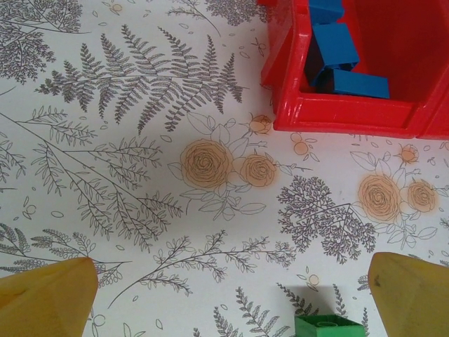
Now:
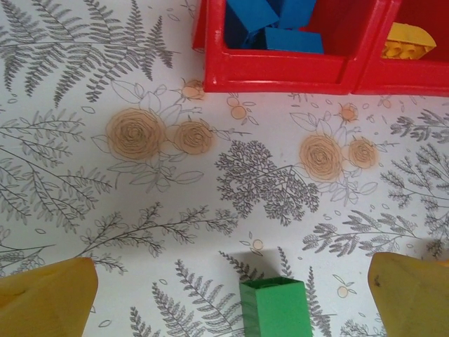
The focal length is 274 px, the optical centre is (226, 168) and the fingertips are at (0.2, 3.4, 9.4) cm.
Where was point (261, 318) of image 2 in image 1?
out of view
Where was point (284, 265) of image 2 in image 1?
[338, 303]
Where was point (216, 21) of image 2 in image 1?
[296, 69]
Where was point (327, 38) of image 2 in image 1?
[394, 81]
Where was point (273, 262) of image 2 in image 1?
[328, 299]
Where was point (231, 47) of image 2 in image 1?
[304, 91]
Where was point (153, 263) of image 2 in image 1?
[216, 288]
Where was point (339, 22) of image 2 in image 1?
[409, 68]
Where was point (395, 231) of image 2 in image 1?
out of view
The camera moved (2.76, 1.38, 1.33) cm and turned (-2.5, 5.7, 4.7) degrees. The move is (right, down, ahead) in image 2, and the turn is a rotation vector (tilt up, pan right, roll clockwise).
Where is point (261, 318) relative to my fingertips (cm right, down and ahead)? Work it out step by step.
In image 1: out of view, so can't triangulate
Depth by eye ≈ 15.2 cm
Right of the camera = (x - centre x) · depth / focal length = (261 - 226) · 15.2 / 274 = 1.9 cm
Down from the camera = (y - centre y) · depth / focal length = (318 - 168) · 15.2 / 274 = 8.3 cm
From the fingertips = (right, down, depth) - fingertips = (1.9, 8.3, 15.2) - (0.2, 3.4, 9.4) = (1.7, 4.9, 5.8) cm
Would the fingertips close on that exact spot? no
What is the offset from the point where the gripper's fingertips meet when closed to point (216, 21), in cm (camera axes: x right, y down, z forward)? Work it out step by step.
In image 1: (296, 69)
Lens distortion: small
With the camera's turn undone = (296, 69) rotated by (2.5, -5.7, -4.7) degrees = (260, 53)
Disparity in x = 260 - 216 = 44 px
Pixels from centre = 260 - 226 = 34 px
Depth = (focal length · move right - pixels from centre · move ahead) / disparity = (274 · 2.76 - 34 · 1.33) / 44 = (756.24 - 45.22) / 44 = 711.02 / 44 = 16.2 cm
Right of the camera = (x - centre x) · depth / focal length = (216 - 226) · 16.2 / 274 = -0.6 cm
Down from the camera = (y - centre y) · depth / focal length = (21 - 168) · 16.2 / 274 = -8.7 cm
From the fingertips = (right, down, depth) - fingertips = (-0.6, -8.7, 16.2) - (0.2, 3.4, 9.4) = (-0.8, -12.1, 6.8) cm
Would the fingertips close on that exact spot? no
